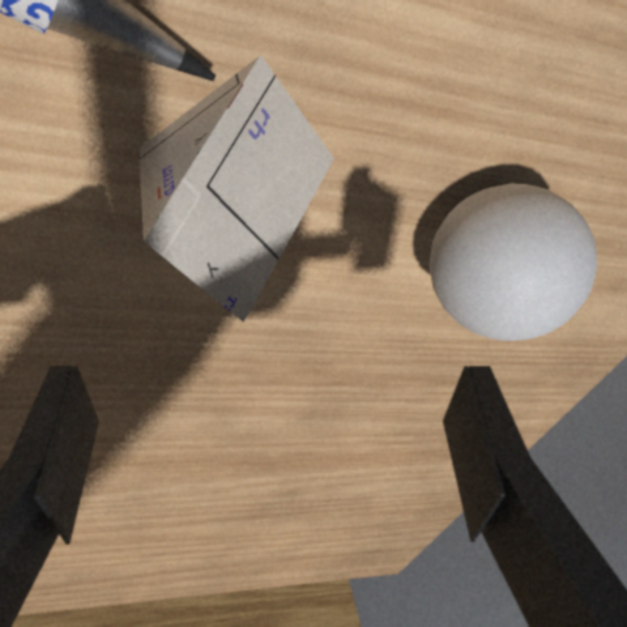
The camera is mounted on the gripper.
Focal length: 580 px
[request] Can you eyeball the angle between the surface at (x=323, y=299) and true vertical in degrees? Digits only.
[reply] 90
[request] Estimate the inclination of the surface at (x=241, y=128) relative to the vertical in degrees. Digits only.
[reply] 46
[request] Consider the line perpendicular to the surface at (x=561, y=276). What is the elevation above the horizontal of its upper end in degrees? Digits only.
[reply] 55
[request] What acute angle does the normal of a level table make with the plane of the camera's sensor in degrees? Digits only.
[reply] 41
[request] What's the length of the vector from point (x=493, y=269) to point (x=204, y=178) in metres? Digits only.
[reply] 0.090
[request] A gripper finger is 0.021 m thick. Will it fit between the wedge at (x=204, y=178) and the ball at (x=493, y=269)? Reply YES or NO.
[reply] YES
